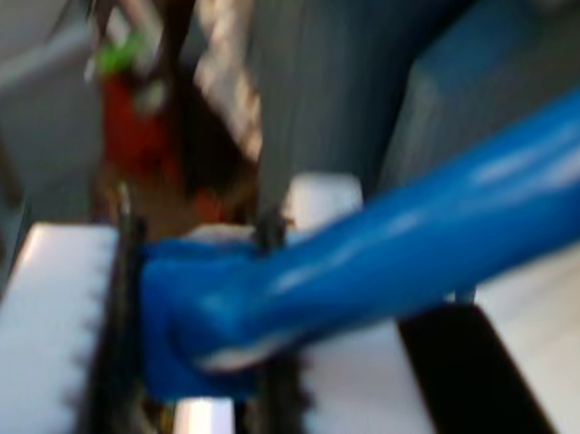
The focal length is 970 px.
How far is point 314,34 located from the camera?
3.159 ft

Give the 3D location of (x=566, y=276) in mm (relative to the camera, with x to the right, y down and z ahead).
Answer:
(467, 102, 1695)

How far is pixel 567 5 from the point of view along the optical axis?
3.576 ft

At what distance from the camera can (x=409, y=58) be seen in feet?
3.37

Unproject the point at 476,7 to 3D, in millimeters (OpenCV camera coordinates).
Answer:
(198, -223, 1075)

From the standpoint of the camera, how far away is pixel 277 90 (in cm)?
101.6

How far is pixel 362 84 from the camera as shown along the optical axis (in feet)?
3.26

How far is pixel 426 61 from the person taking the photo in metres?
1.03

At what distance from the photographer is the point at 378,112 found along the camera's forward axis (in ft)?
3.36

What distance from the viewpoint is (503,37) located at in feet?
3.49

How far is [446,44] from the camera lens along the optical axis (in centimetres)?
104.3

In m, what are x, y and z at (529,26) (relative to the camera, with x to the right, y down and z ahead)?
(0.255, -0.203, 1.081)
